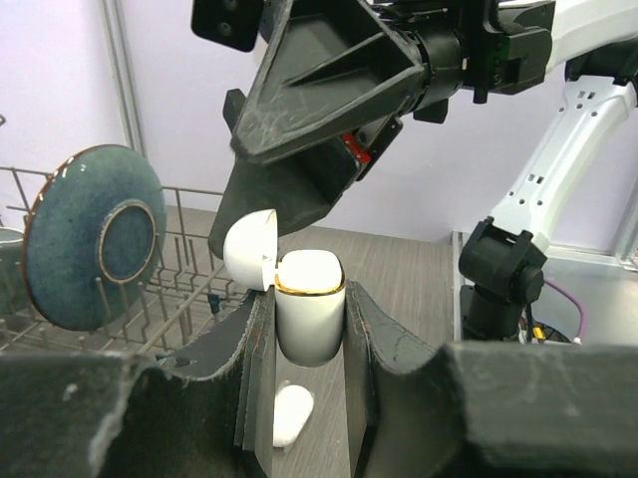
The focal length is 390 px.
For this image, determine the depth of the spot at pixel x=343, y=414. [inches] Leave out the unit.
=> 15.7
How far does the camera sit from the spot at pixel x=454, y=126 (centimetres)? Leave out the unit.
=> 69.3
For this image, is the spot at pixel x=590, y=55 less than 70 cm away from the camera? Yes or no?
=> yes
